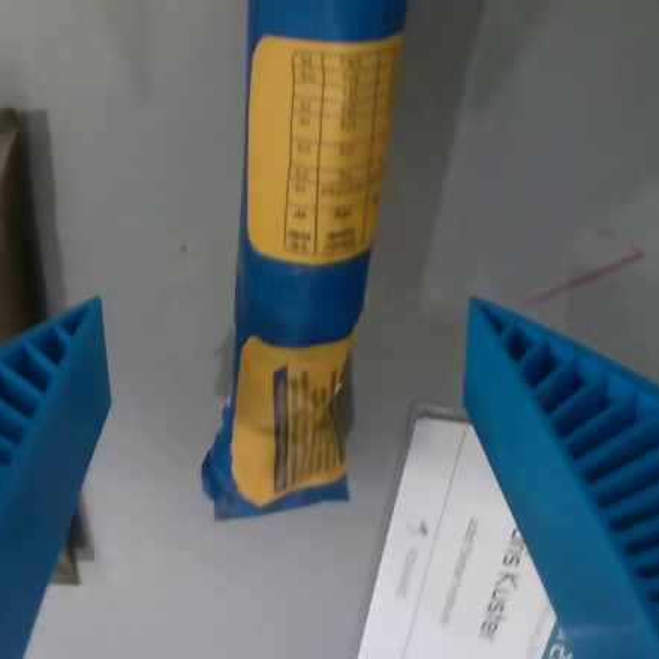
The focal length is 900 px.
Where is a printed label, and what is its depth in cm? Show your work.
Position in the image: (321, 96)
Edge pixels: (310, 264), (327, 42)
Span in pixels = sqrt((327 - 310)^2 + (264 - 42)^2) = 223 px
True span ≈ 4.9 cm
Depth = focal length * true span / span in pixels = 900 * 4.9 / 223 = 19.8 cm
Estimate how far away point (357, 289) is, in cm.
21.6
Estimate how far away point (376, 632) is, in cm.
29.2
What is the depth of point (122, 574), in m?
0.285
